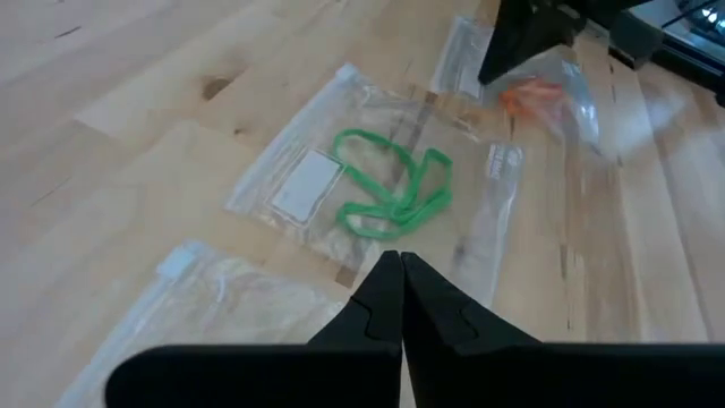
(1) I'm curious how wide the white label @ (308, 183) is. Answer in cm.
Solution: 2.3 cm
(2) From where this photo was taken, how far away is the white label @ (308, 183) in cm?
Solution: 21.3 cm
